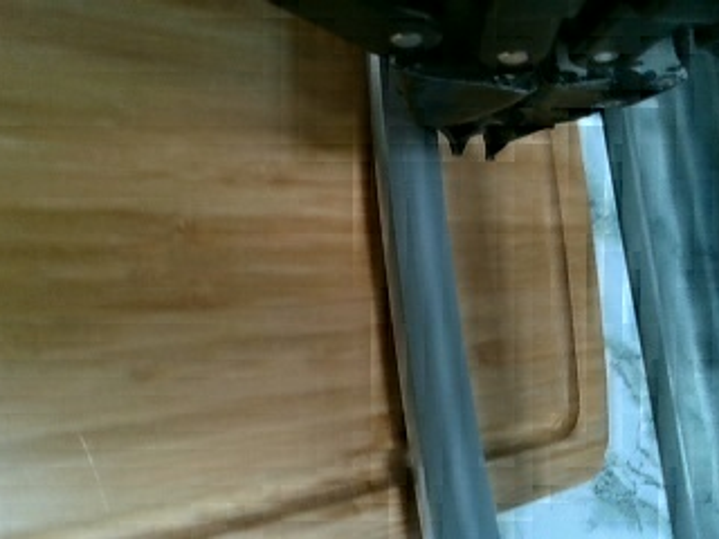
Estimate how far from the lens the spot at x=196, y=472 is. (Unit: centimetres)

14.7 centimetres.

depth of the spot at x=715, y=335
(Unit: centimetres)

28.4 centimetres.

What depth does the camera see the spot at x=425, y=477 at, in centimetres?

16.9 centimetres.

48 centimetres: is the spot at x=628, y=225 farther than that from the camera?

No.

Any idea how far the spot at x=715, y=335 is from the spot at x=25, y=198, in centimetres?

26.0 centimetres.

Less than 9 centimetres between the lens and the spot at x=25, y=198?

No.

